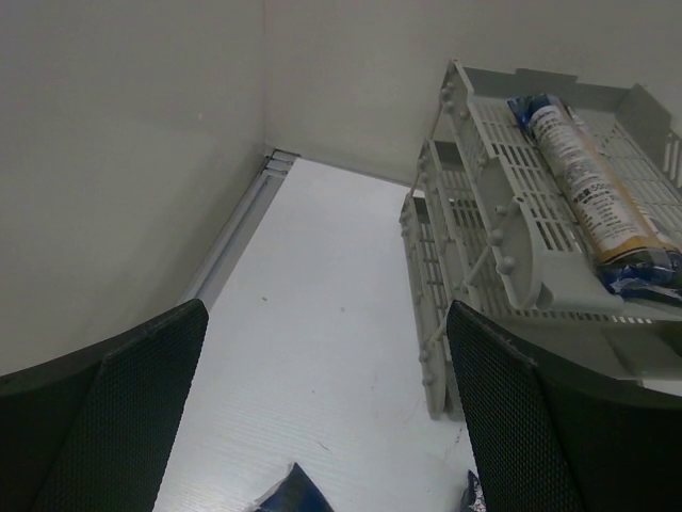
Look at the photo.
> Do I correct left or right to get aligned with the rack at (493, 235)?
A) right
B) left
A)
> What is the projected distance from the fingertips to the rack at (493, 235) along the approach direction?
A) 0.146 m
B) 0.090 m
A)
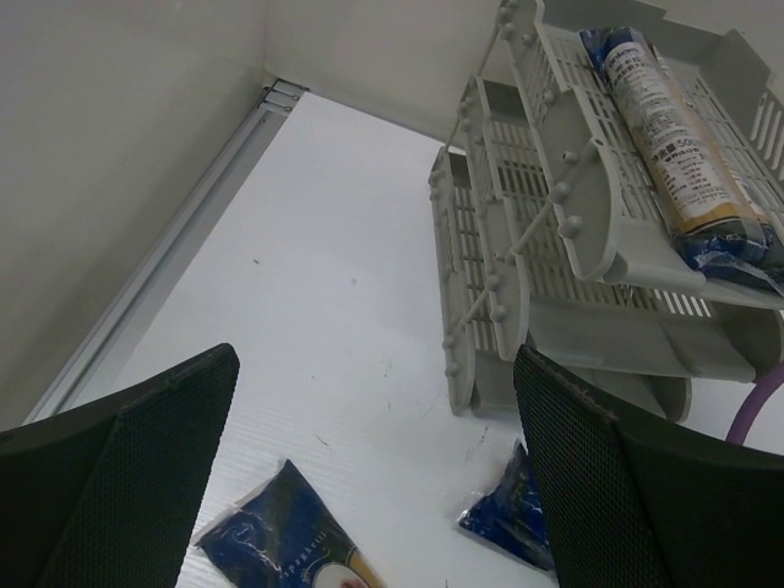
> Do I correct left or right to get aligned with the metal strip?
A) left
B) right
A)
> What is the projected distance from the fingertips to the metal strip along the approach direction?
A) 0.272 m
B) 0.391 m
A)
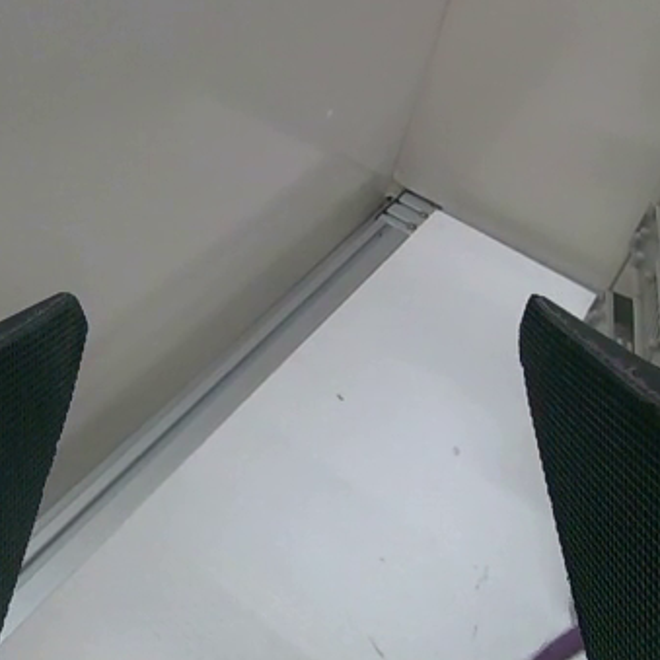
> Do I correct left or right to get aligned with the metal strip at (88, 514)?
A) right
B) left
B)
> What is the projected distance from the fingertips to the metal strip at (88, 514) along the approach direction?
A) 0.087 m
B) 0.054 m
A)
